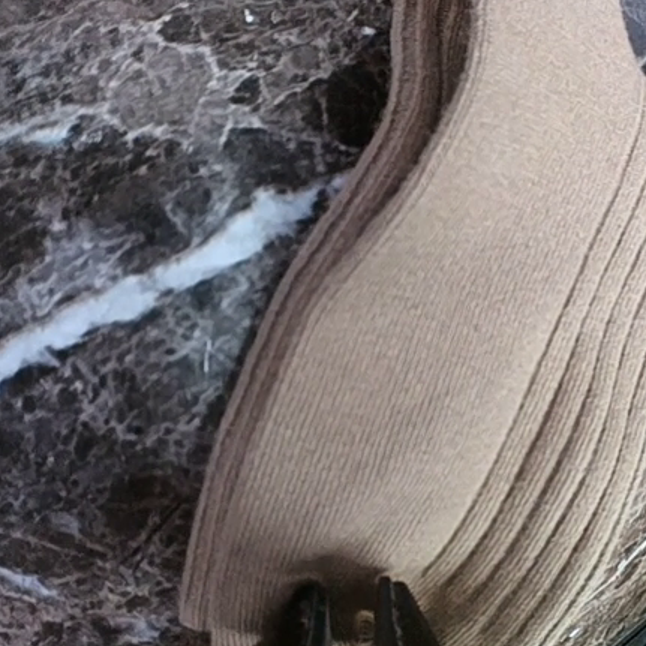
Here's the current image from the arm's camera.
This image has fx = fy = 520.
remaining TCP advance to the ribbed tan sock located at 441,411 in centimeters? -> 1.1 cm along the approach axis.
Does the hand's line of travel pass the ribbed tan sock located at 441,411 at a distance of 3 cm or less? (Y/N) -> N
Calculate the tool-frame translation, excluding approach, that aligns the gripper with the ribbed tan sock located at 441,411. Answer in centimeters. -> You'd move 1.5 cm right and 3.9 cm up.
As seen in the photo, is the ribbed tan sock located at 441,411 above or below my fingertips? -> In the photo, the ribbed tan sock located at 441,411 is above the fingertips.
